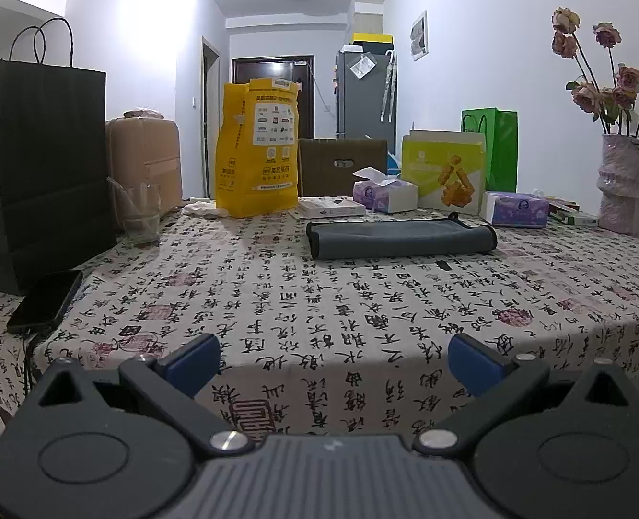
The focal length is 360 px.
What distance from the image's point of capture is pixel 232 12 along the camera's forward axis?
3.867 metres

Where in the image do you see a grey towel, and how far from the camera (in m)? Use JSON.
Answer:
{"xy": [402, 241], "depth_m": 0.511}

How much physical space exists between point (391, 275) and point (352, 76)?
322.0 cm

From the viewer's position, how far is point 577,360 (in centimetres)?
28.6

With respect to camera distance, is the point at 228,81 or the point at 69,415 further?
the point at 228,81

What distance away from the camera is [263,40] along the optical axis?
4.407m

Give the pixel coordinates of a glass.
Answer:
[138,214]

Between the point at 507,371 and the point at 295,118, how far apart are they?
80.7 cm

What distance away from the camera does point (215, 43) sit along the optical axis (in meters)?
3.769

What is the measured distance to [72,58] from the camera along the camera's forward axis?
2.153 meters

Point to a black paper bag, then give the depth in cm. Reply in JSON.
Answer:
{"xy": [40, 169], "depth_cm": 38.4}

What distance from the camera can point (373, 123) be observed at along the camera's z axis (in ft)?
10.775

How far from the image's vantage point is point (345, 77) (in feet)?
10.273

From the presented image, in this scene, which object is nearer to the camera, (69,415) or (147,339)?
(69,415)

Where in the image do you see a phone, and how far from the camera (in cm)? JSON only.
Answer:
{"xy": [45, 301], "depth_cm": 34.3}

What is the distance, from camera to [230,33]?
432.5cm

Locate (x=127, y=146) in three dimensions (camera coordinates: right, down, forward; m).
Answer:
(-0.373, -0.214, 0.594)

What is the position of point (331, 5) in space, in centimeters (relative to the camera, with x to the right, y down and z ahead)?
(11.5, -322.4, 370.9)

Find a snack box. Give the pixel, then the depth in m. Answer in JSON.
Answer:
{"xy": [443, 171], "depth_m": 0.809}

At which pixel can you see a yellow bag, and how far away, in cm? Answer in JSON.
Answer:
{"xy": [258, 150], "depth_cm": 73.8}

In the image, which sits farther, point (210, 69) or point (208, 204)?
point (210, 69)

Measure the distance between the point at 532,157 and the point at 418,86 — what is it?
163.2 centimetres

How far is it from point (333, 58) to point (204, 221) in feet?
15.406
